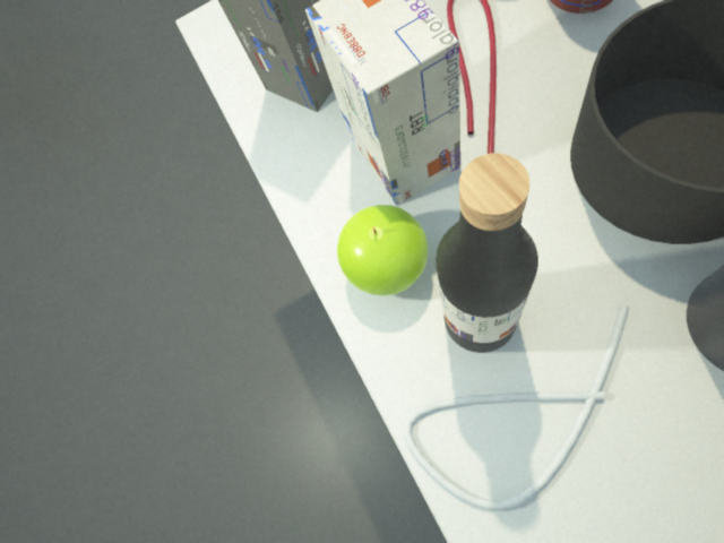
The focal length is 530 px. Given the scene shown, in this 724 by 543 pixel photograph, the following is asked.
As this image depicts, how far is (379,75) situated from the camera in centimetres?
34.4

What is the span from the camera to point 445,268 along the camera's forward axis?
0.30 metres

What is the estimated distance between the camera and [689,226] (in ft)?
1.31

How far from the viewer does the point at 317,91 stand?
0.52 m

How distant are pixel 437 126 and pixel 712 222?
216 mm

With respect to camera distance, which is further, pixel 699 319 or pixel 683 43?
pixel 683 43

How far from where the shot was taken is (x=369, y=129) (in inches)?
15.82

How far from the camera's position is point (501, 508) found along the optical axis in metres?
0.39

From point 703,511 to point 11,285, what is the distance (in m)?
1.44

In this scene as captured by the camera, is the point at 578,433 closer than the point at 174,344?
Yes

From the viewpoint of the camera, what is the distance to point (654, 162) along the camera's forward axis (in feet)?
1.49

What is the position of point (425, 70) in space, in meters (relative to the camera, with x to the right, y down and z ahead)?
(0.043, -0.134, 0.351)

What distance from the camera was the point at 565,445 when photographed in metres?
0.39

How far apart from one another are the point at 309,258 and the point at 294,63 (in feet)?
0.58

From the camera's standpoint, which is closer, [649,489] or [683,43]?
[649,489]

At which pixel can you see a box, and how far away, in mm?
[394,87], 349 mm

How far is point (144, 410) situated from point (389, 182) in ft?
2.97

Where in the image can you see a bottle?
(487, 255)

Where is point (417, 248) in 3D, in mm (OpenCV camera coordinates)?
(44, -18, 414)
